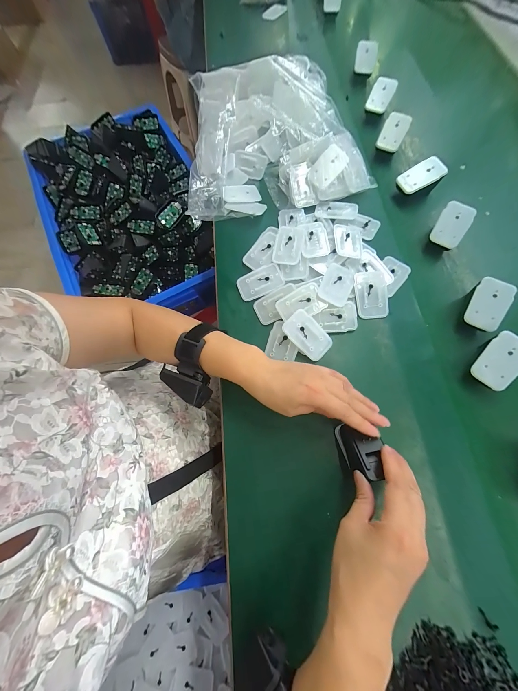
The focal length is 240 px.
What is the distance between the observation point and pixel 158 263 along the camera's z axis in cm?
58.3

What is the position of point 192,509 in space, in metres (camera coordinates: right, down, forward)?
(-0.089, 0.218, 0.319)

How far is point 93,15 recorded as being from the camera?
1.132 m

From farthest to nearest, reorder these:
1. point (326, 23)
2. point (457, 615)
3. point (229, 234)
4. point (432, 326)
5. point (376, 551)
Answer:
1. point (326, 23)
2. point (229, 234)
3. point (432, 326)
4. point (457, 615)
5. point (376, 551)

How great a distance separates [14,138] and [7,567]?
1989 millimetres

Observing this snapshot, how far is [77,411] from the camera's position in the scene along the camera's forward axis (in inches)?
7.82

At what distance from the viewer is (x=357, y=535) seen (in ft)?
0.673

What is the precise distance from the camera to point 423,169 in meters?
0.385

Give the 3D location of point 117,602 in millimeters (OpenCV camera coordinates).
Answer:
(-101, 183, 171)

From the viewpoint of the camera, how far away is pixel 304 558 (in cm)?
25.9

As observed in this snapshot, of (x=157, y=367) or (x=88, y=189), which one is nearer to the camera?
(x=157, y=367)

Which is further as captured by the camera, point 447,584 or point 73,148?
point 73,148

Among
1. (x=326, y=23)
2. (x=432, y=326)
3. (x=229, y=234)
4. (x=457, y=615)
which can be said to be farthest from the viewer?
(x=326, y=23)

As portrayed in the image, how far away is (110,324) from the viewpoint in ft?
0.909

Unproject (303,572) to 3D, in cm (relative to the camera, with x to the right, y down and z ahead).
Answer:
(4.6, 23.6, 25.0)

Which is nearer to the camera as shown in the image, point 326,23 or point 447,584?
point 447,584

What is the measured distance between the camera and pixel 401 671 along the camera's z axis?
0.759ft

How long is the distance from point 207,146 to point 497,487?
642 millimetres

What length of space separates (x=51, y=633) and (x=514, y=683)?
391 mm

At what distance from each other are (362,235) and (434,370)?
229 mm

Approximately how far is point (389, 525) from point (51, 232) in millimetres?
793

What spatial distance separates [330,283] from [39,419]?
346 mm

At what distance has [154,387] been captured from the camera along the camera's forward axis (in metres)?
0.402
